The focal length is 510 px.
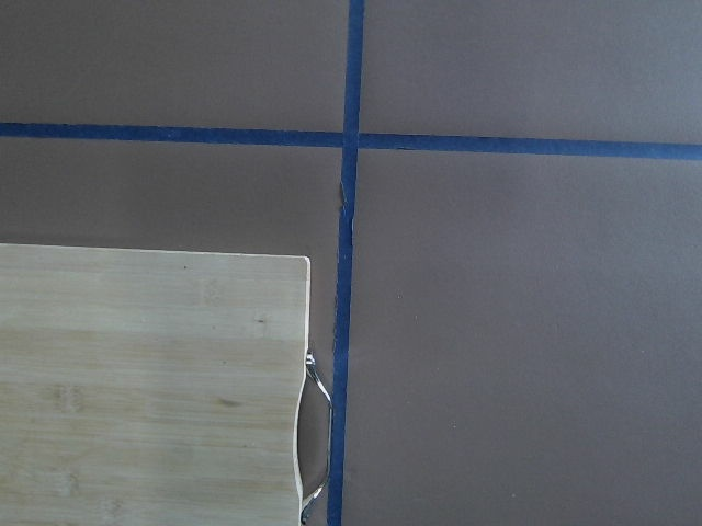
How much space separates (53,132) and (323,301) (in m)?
0.22

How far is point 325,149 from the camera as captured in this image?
346mm

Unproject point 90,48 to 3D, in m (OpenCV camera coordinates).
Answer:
(-0.180, -0.147, 0.348)

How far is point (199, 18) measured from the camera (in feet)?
1.14

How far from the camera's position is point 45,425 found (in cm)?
34.2

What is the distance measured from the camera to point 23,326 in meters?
0.34

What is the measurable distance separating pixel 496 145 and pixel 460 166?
1.10 inches

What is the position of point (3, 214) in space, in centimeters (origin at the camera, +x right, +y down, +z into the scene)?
(-24.3, -3.3, 35.2)

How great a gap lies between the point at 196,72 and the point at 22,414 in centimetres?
26.1

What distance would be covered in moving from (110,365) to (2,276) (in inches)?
3.73

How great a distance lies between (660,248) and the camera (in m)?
0.34

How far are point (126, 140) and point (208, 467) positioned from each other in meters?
0.23

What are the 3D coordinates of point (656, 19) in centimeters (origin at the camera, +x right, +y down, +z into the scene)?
(20.4, -16.3, 33.8)

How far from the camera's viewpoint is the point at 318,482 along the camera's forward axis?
0.35m

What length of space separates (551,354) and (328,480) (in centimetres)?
17.7

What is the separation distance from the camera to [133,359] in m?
0.34

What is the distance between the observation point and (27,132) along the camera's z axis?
35.1cm

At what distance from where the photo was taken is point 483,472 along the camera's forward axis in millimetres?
351
